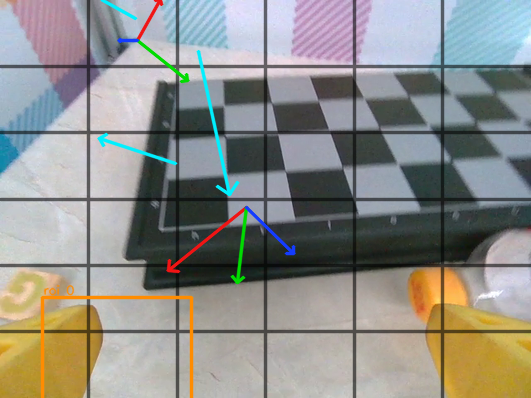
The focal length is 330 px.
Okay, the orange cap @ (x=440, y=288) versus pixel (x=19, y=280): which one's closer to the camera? Going with the orange cap @ (x=440, y=288).
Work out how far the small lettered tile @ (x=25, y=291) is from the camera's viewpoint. Close to 7.8 inches.
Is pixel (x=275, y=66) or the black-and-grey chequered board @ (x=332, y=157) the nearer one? The black-and-grey chequered board @ (x=332, y=157) is nearer.
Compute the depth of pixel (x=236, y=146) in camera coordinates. About 9.4 inches.
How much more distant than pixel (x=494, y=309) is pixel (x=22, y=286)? Something like 1.4 inches.
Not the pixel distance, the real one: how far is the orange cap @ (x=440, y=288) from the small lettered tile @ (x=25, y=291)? About 9.4 inches.
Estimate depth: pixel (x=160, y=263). Roughly 8.0 inches from the viewpoint.
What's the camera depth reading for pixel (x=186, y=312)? Somewhere near 7.9 inches.
